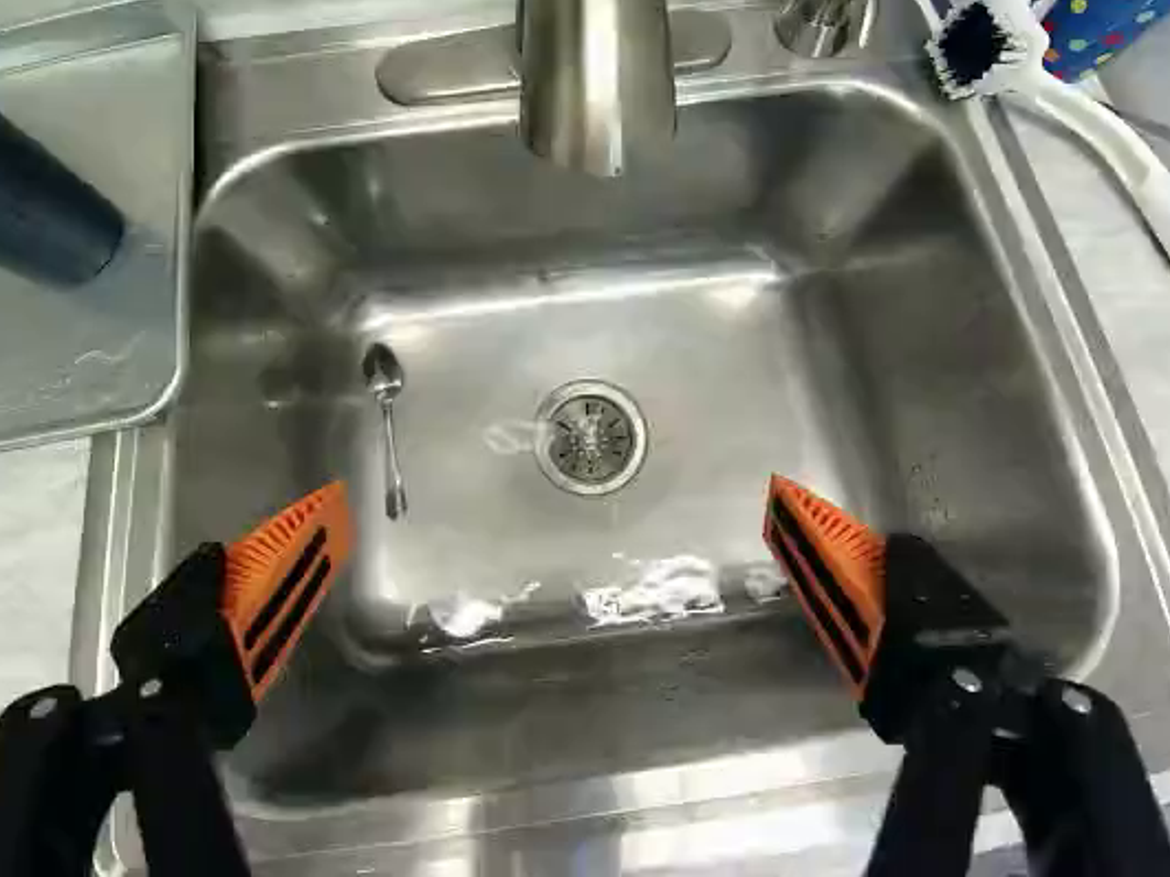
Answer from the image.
If the gripper ignored the item closer to the image's bottom edge, which of the faucet or the drain would it pick?
(a) the drain
(b) the faucet
-> (b)
A robot reported the faucet as the less distant object compared with the drain. Was that report accurate?
(a) yes
(b) no
-> (a)
Which fits the blank to make this false, closer to or farther from: 'the faucet is ___ the camera than the drain'?
(a) closer to
(b) farther from
-> (b)
Which side of the photo, top or bottom, should a crop start from so that the faucet disappears before the drain?
(a) bottom
(b) top
-> (b)
